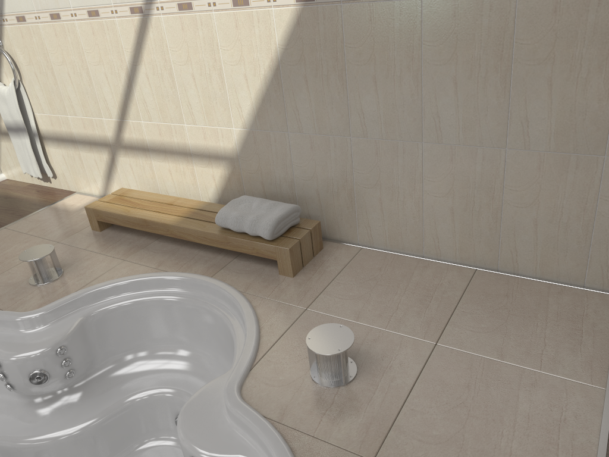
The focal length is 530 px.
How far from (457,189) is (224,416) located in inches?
45.9

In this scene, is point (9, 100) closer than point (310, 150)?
No

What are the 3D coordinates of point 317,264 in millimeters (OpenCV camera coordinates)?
(57, 154, 2260)

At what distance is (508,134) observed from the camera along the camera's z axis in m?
1.82

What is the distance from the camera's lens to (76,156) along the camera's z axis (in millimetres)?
3193

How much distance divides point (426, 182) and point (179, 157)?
4.33 feet

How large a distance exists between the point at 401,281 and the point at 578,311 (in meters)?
0.62

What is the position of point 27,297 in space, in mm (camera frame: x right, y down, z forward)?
(-1198, 297, 2282)

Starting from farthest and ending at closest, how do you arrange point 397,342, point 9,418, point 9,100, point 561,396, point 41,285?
point 9,100
point 41,285
point 9,418
point 397,342
point 561,396

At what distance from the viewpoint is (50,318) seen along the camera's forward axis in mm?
2153

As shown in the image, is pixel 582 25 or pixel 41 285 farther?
pixel 41 285

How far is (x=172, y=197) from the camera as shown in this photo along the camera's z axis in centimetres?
274

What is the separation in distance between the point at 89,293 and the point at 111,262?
272mm

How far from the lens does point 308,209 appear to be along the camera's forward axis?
2430mm

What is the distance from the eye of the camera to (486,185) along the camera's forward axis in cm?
194

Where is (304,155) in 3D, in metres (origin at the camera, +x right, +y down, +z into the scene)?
(0.00, -0.32, 2.30)

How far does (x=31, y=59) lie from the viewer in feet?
9.81

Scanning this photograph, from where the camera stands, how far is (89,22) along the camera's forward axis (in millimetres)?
2622

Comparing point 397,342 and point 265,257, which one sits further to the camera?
point 265,257

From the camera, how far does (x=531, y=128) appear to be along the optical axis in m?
1.77

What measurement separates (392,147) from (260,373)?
3.25 ft

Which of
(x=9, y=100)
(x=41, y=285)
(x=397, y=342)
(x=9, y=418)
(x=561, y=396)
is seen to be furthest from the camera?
(x=9, y=100)

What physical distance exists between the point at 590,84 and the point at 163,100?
1866mm
